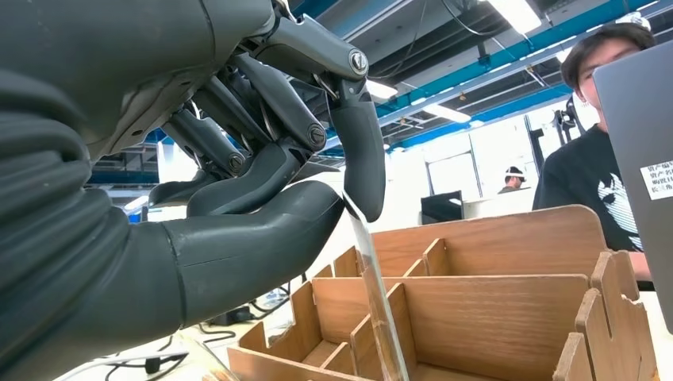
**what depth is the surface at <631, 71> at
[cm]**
~28.3 cm

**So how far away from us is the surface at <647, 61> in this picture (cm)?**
~27.4 cm

